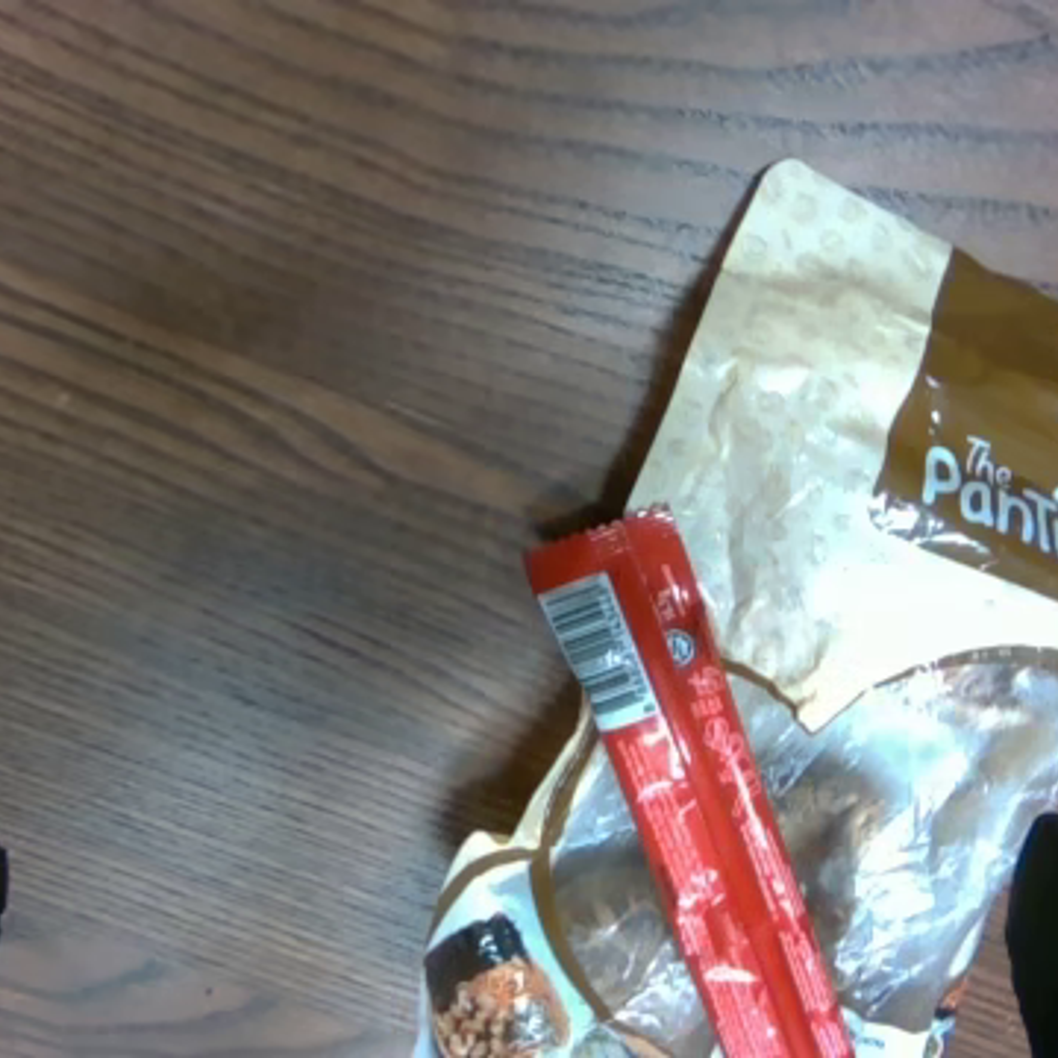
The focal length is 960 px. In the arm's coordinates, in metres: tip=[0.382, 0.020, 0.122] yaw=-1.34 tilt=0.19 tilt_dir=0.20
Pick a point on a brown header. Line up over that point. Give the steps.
Brown header: pixel (1050, 430)
Spot straight below the gripper: (482, 534)
Offset right in the image: about 0.115 m
Offset up in the image: about 0.027 m
Image right, in the arm's axes = (cos(yaw), sin(yaw)) = (cos(-1.34), sin(-1.34)) = (0.229, -0.973)
Image up, in the arm's axes = (-sin(yaw), cos(yaw)) = (0.973, 0.229)
Move = offset right * image right + offset up * image up = 0.115 * (0.229, -0.973) + 0.027 * (0.973, 0.229) = (0.053, -0.106) m
Target = tip + move = (0.382, 0.020) + (0.053, -0.106) = (0.435, -0.086) m
Distance to move = sqrt(0.053^2 + (-0.106)^2) = 0.119 m
Lined up before the move (within 0.02 m)? 0.119 >= 0.02, so no
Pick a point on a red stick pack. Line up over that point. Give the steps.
Red stick pack: pixel (612, 577)
Spot straight below the gripper: (482, 534)
Offset right in the image: about 0.028 m
Offset up in the image: about -0.004 m
Image right, in the arm's axes = (cos(yaw), sin(yaw)) = (cos(-1.34), sin(-1.34)) = (0.229, -0.973)
Image up, in the arm's axes = (-sin(yaw), cos(yaw)) = (0.973, 0.229)
Move = offset right * image right + offset up * image up = 0.028 * (0.229, -0.973) + (-0.004) * (0.973, 0.229) = (0.003, -0.028) m
Target = tip + move = (0.382, 0.020) + (0.003, -0.028) = (0.385, -0.008) m
Distance to move = sqrt(0.003^2 + (-0.028)^2) = 0.028 m
Lined up before the move (within 0.02 m)? 0.028 >= 0.02, so no
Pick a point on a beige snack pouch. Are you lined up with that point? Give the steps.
Beige snack pouch: pixel (1003, 512)
Spot straight below the gripper: (482, 534)
Offset right in the image: about 0.104 m
Offset up in the image: about 0.011 m
Image right, in the arm's axes = (cos(yaw), sin(yaw)) = (cos(-1.34), sin(-1.34)) = (0.229, -0.973)
Image up, in the arm's axes = (-sin(yaw), cos(yaw)) = (0.973, 0.229)
Move = offset right * image right + offset up * image up = 0.104 * (0.229, -0.973) + 0.011 * (0.973, 0.229) = (0.035, -0.099) m
Target = tip + move = (0.382, 0.020) + (0.035, -0.099) = (0.417, -0.079) m
Distance to move = sqrt(0.035^2 + (-0.099)^2) = 0.105 m
Lined up (within 0.02 m)? 0.105 >= 0.02, so no
